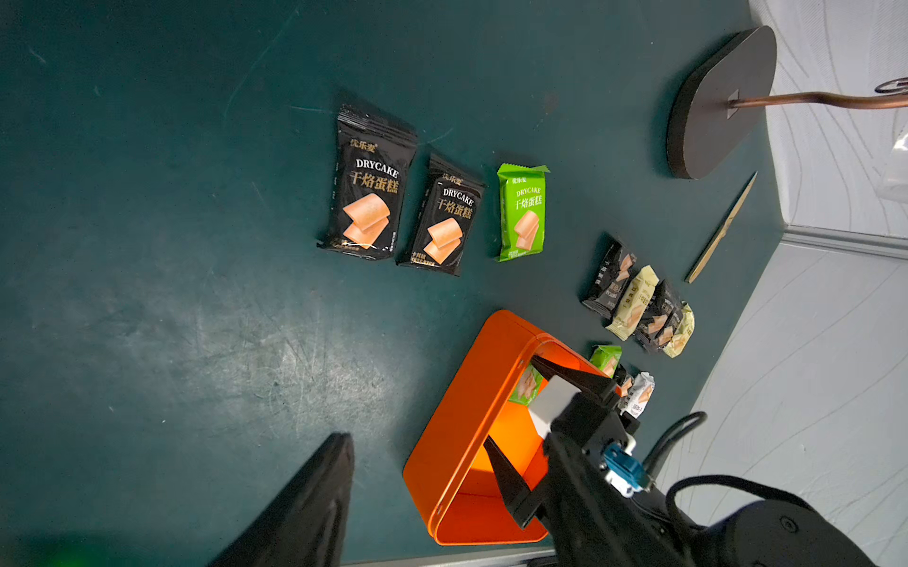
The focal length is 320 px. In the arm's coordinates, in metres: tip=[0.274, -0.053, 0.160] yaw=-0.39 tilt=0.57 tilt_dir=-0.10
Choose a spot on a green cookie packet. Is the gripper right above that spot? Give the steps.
Green cookie packet: pixel (606, 355)
Where the gripper would land: (335, 294)
Gap right in the picture: about 0.309 m
Gap up in the picture: about -0.133 m
Picture right, in the arm's axes = (cos(yaw), sin(yaw)) = (cos(-0.39), sin(-0.39)) = (0.925, -0.380)
Picture up, in the arm's axes = (-sin(yaw), cos(yaw)) = (0.380, 0.925)
Move = gap right * picture right + gap up * picture up = 0.309 * (0.925, -0.380) + (-0.133) * (0.380, 0.925) = (0.235, -0.240) m
Target = tip + move = (0.274, -0.053) + (0.235, -0.240) = (0.509, -0.293) m
Distance to move = sqrt(0.235^2 + (-0.240)^2) = 0.336 m
Lined up (within 0.02 m)? 0.336 >= 0.02, so no
